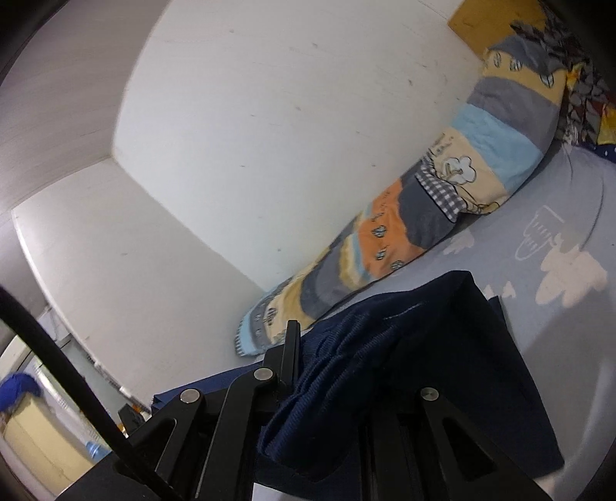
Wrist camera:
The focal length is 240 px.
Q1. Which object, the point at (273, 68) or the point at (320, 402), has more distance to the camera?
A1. The point at (273, 68) is farther.

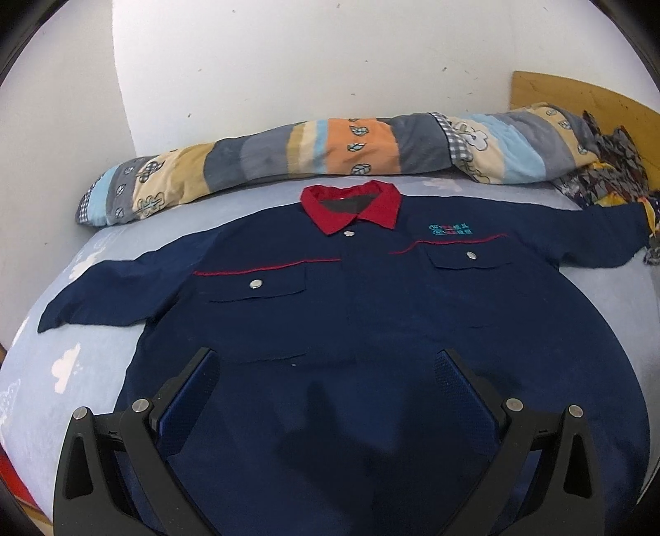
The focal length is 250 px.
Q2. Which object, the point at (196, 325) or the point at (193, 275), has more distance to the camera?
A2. The point at (193, 275) is farther.

